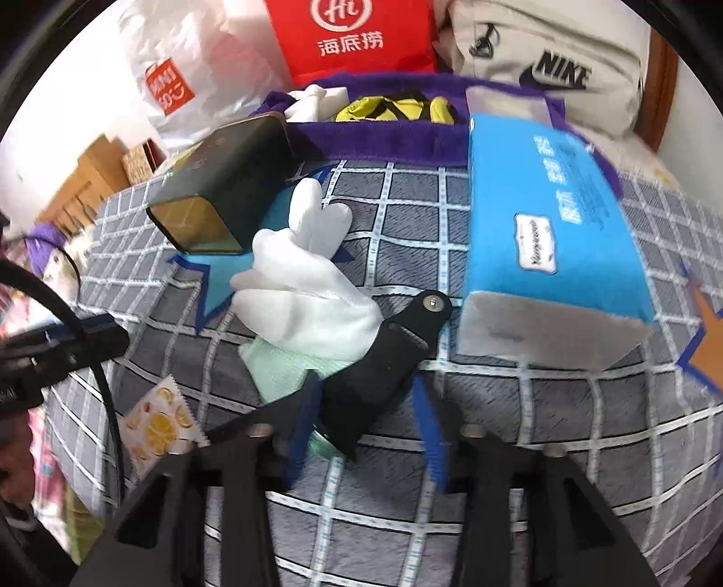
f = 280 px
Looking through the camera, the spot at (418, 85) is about 29.0 centimeters away.
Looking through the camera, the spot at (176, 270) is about 19.5 centimeters away.
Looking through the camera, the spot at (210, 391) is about 13.6 centimeters away.
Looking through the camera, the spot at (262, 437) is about 7.2 centimeters away.
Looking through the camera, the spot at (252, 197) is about 18.3 centimeters away.
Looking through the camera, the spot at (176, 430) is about 12.2 centimeters away.
